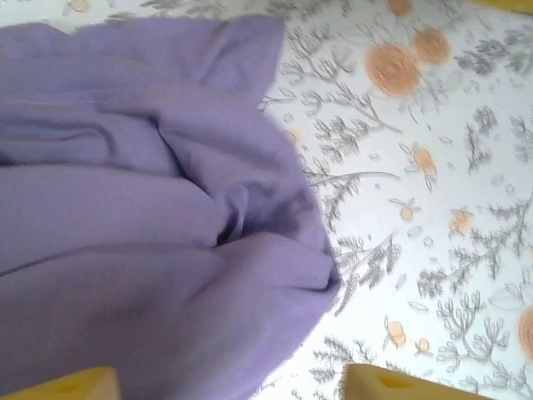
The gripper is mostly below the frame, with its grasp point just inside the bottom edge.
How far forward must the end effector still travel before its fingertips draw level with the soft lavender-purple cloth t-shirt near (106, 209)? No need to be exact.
0.11 metres
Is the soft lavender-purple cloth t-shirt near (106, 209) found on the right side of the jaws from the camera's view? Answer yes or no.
no
